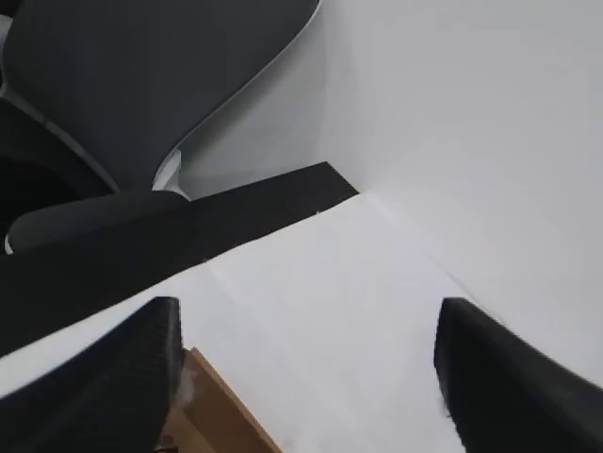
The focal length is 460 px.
Question: From this vantage point, how far off is the point at x=545, y=30?
Answer: 22.2 inches

Question: In this image, is the point at x=296, y=117 over 15 inches away from the camera?
Answer: yes

Question: Measure how much further back the point at x=493, y=258 is relative to the point at x=261, y=341.
Answer: 10.1 inches

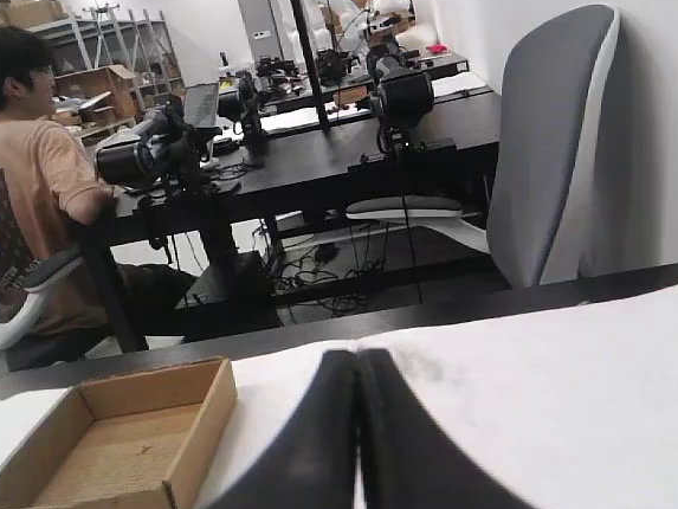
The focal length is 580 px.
Question: From this vantage point, how far off is the point at x=387, y=456?
Answer: 3.1 inches

Question: In this image, is the point at x=369, y=120 over 200 inches away from the camera?
Answer: no

Question: Measure how much further back the point at x=586, y=169 is relative to the point at x=586, y=315.
Answer: 5.9 inches

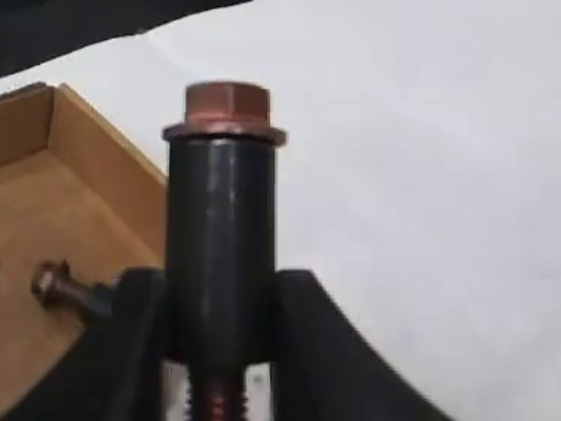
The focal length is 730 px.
Question: From this vantage point, how far off is the point at x=299, y=129?
Answer: 16.8 inches

Question: In this image, is the point at x=475, y=239 over 8 inches away from the camera?
Answer: yes

Question: Measure how much further back the point at x=496, y=332 is relative to the point at x=5, y=368.
Answer: 2.7 inches

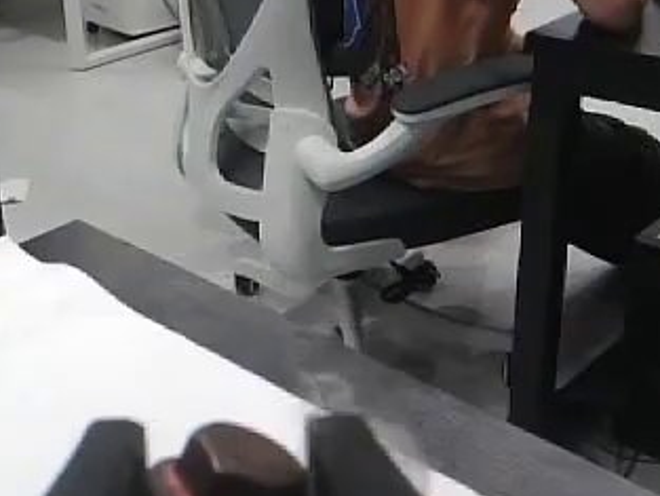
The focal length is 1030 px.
Question: From this vantage point, how far off is the point at x=467, y=174?
Answer: 63.3 inches

Question: In this image, is the point at x=502, y=319 over 150 inches away from the camera?
Answer: no

